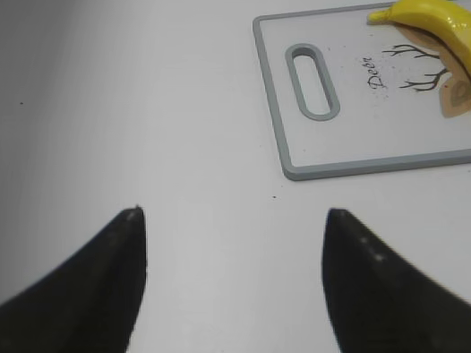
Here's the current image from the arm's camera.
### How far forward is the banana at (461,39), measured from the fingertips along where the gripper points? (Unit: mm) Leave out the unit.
344

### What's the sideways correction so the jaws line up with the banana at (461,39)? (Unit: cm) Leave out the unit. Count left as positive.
-23.1

